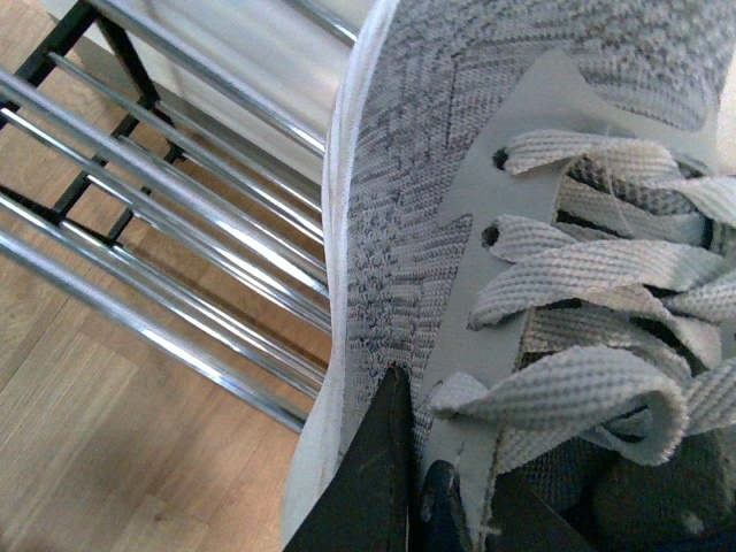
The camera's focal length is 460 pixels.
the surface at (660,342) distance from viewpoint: 0.071 meters
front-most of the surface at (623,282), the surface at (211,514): the surface at (623,282)
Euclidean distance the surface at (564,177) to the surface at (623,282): 0.020 meters
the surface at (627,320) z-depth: 0.072 meters
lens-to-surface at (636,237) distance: 0.076 meters
